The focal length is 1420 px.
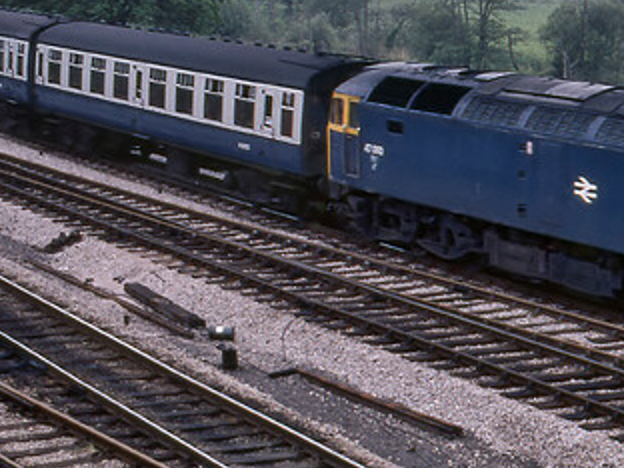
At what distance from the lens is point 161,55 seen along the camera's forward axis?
33.8m

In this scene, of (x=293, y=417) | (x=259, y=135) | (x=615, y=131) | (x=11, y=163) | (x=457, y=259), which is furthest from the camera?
(x=11, y=163)

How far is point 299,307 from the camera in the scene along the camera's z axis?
71.0 feet

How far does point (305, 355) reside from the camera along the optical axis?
1931 cm

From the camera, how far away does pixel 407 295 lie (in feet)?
73.8

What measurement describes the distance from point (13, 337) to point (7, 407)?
3.15 meters

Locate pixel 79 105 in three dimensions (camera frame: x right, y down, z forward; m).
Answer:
(-5.97, -3.34, 37.54)

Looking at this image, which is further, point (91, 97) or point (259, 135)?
point (91, 97)

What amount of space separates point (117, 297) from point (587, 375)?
26.9 ft

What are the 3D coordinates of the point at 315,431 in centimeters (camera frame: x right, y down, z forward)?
(4, 220, 1607)

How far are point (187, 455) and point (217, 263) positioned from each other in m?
9.30

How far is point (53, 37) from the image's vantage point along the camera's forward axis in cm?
3888

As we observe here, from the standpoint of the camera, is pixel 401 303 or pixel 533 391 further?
pixel 401 303

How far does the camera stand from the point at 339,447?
15528 mm

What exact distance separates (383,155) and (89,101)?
43.4 feet

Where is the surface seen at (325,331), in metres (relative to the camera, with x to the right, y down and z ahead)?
(0.20, 1.38, 20.40)

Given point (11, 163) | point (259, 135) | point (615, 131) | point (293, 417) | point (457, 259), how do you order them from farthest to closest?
point (11, 163) → point (259, 135) → point (457, 259) → point (615, 131) → point (293, 417)

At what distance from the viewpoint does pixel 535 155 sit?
2190cm

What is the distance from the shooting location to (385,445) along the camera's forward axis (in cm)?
1566

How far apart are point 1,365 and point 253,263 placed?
6628mm

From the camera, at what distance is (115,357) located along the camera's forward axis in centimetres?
1942

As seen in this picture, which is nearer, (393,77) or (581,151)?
(581,151)

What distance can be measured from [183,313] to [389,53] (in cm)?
5208
